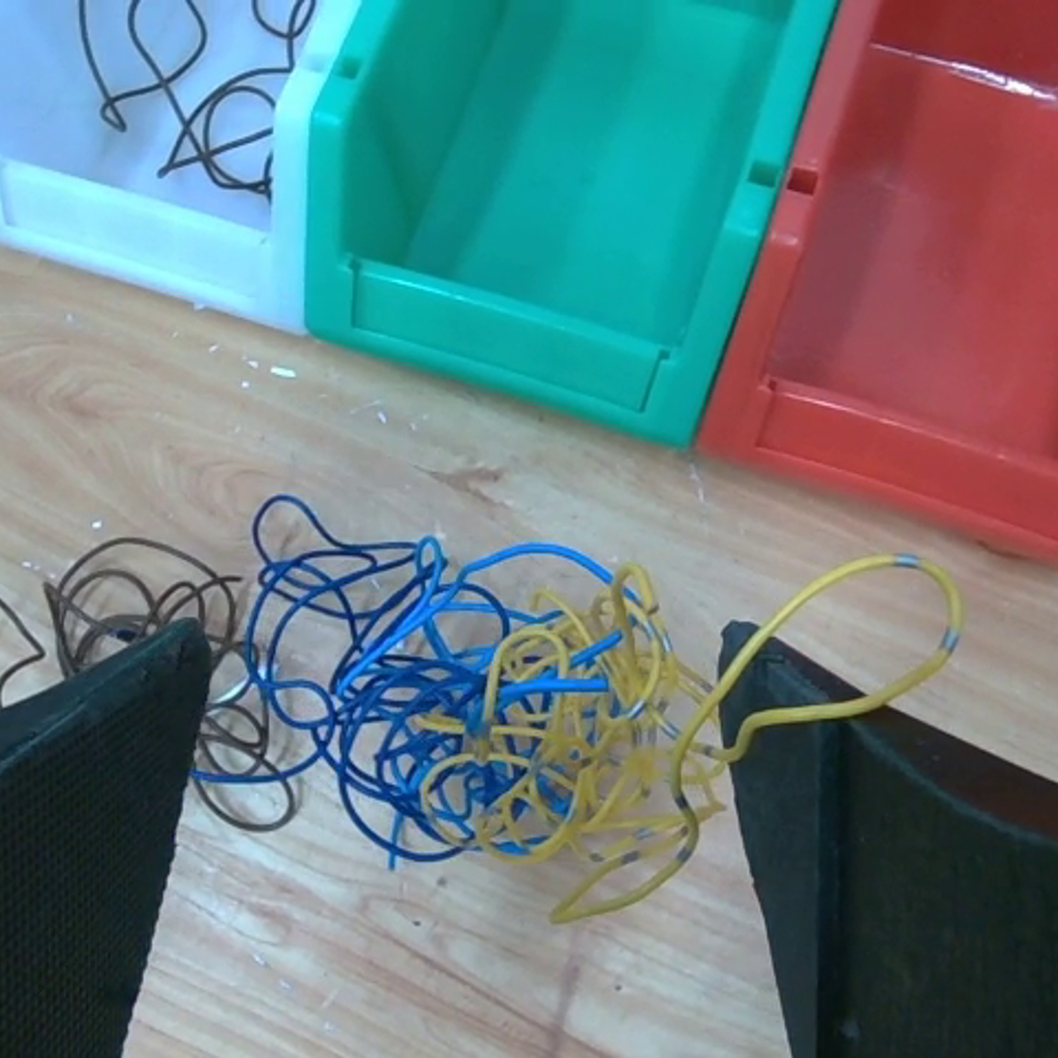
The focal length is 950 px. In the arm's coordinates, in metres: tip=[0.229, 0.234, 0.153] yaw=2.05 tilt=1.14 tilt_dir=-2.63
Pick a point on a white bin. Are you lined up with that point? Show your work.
White bin: pixel (67, 192)
Where the gripper would land, going straight down: (520, 713)
Offset right in the picture ~ -0.136 m
Offset up in the picture ~ 0.153 m
Picture right, in the arm's axes = (cos(yaw), sin(yaw)) = (cos(2.05), sin(2.05)) = (-0.461, 0.887)
Picture up, in the arm's axes = (-sin(yaw), cos(yaw)) = (-0.887, -0.461)
Move = offset right * picture right + offset up * picture up = -0.136 * (-0.461, 0.887) + 0.153 * (-0.887, -0.461) = (-0.073, -0.191) m
New position = tip + move = (0.229, 0.234) + (-0.073, -0.191) = (0.156, 0.043) m
Distance to move = sqrt((-0.073)**2 + (-0.191)**2) = 0.204 m
Lined up (within 0.02 m)? 0.204 >= 0.02, so no
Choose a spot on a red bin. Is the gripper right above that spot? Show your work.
Red bin: pixel (1008, 353)
Where the gripper would land, going straight down: (520, 713)
Offset right in the picture ~ 0.155 m
Offset up in the picture ~ 0.110 m
Picture right, in the arm's axes = (cos(yaw), sin(yaw)) = (cos(2.05), sin(2.05)) = (-0.461, 0.887)
Picture up, in the arm's axes = (-sin(yaw), cos(yaw)) = (-0.887, -0.461)
Move = offset right * picture right + offset up * picture up = 0.155 * (-0.461, 0.887) + 0.110 * (-0.887, -0.461) = (-0.169, 0.087) m
New position = tip + move = (0.229, 0.234) + (-0.169, 0.087) = (0.060, 0.321) m
Distance to move = sqrt((-0.169)**2 + 0.087**2) = 0.190 m
Lined up (within 0.02 m)? 0.190 >= 0.02, so no
